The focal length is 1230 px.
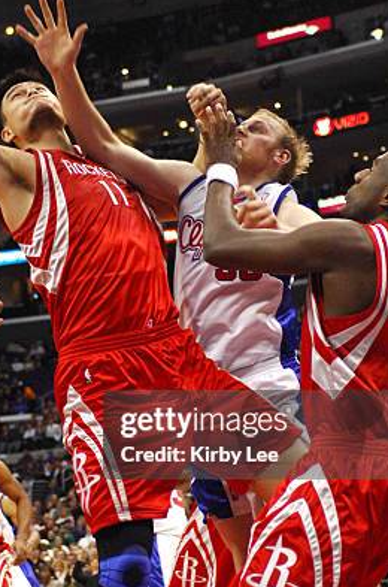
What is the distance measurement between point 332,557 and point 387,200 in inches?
43.9

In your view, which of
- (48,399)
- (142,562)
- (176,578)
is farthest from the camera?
(48,399)

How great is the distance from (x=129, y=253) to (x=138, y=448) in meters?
0.74

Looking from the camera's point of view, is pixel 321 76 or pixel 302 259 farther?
pixel 321 76

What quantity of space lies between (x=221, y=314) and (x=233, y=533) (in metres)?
0.88

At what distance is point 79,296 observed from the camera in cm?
441

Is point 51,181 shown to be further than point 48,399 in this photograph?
No

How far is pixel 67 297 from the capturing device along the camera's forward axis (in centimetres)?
445

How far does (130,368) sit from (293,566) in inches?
46.9

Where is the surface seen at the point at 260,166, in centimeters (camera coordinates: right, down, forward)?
(28, -54, 519)

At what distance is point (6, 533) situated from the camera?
9644 millimetres

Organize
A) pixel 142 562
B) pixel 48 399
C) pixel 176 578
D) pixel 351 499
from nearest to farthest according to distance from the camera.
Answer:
1. pixel 351 499
2. pixel 142 562
3. pixel 176 578
4. pixel 48 399

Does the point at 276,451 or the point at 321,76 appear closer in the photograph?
the point at 276,451

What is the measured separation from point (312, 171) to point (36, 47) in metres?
31.6

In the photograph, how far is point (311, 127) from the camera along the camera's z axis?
3295 cm

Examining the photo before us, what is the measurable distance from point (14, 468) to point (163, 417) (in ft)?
74.2

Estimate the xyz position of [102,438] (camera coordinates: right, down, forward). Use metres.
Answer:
(-0.31, 0.49, 4.16)

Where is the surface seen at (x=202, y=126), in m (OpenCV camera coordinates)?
(0.03, -0.56, 4.10)

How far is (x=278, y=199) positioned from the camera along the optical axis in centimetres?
498

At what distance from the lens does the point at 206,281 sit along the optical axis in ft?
16.5

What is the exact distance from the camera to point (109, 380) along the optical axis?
4253mm

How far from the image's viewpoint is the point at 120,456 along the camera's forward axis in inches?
163

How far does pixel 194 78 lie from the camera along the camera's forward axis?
1450 inches
